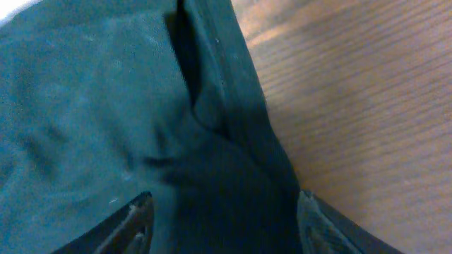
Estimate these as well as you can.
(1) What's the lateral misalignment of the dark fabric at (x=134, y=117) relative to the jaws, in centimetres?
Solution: 5.5cm to the left
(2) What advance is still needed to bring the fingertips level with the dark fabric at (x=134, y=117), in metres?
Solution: ~0.058m
